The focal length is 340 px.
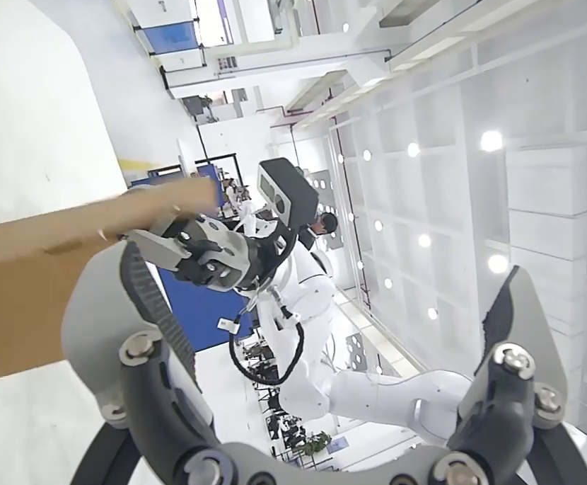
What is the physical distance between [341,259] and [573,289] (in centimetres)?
491.5

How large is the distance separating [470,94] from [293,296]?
19.868 feet

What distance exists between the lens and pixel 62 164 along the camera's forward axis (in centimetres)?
44.5

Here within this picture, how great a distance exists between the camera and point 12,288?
0.215m

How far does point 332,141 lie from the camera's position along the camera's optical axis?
8.133 m

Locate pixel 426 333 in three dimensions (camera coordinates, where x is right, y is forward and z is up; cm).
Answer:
(294.4, 720.6, -203.1)

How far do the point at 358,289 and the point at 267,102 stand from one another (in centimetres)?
487.7

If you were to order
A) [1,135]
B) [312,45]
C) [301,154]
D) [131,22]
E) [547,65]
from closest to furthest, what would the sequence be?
[1,135] → [547,65] → [131,22] → [312,45] → [301,154]

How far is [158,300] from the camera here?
9.8 cm

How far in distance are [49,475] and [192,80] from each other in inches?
269.80

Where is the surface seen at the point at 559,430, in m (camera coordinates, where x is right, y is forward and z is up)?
(0.062, 0.070, -0.044)

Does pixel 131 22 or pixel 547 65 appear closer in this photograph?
pixel 547 65

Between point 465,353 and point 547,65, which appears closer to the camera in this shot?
point 547,65

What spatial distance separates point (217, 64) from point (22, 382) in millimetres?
6778

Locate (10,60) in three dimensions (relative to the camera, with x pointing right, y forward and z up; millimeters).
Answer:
(-305, 379, 196)

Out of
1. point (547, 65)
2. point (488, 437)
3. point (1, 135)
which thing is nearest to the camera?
point (488, 437)

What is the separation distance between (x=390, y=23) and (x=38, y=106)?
22.308 feet

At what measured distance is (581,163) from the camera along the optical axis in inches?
151.91

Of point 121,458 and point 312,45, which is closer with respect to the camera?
point 121,458

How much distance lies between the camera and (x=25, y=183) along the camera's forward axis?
353 millimetres

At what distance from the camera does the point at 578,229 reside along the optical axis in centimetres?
406.6

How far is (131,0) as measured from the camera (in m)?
4.556

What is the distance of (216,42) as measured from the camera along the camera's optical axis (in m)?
6.021
